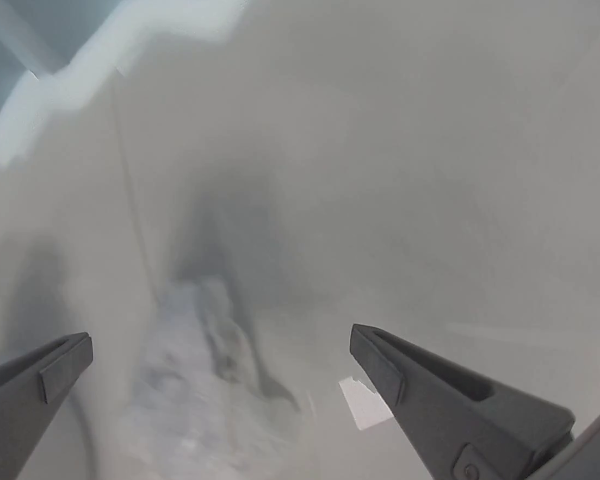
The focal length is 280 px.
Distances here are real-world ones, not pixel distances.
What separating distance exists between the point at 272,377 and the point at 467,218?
176 millimetres

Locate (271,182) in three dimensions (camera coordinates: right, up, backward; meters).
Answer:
(-0.022, 0.045, -0.216)

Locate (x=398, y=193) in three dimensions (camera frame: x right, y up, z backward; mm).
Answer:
(74, 33, -208)

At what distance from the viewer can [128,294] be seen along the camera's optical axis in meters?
0.202

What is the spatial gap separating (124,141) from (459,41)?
0.364 m

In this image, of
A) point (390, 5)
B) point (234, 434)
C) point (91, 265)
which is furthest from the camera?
point (390, 5)

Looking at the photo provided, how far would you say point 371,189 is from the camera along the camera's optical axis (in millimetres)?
210

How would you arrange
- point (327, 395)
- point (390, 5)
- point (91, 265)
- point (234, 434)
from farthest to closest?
point (390, 5), point (91, 265), point (327, 395), point (234, 434)

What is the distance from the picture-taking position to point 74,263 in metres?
0.211

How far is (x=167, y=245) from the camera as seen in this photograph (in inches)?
8.27

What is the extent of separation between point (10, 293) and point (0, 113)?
0.886ft

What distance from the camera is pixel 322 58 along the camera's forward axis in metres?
0.241

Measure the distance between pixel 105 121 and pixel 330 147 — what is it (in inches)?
9.88

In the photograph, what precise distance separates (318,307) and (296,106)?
0.165 m

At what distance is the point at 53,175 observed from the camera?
0.776 ft

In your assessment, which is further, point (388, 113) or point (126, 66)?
point (126, 66)

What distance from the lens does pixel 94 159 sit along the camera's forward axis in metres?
0.236

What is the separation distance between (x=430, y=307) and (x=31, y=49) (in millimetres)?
470

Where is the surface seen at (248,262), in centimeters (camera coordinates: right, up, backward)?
(-3.7, -1.7, -20.3)

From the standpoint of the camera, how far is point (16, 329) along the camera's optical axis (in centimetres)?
19.7

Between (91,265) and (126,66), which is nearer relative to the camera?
(91,265)

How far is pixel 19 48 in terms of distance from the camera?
17.8 cm

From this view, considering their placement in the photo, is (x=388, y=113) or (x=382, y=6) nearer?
(x=388, y=113)
